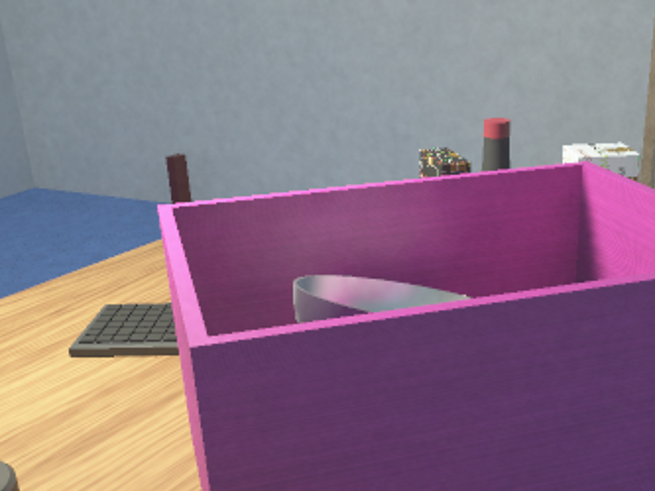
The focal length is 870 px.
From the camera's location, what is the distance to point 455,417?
0.517m

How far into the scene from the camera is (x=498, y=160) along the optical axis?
0.978 meters

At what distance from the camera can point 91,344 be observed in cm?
99.2

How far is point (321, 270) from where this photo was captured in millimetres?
782

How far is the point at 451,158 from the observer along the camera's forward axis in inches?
41.27

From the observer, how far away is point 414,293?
757 mm

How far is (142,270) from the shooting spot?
1.270 meters
